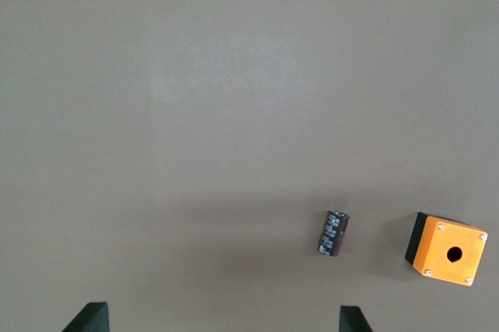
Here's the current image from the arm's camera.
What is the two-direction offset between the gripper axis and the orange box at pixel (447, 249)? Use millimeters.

272 mm right; 83 mm down.

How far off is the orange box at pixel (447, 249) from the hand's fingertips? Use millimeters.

447 mm.

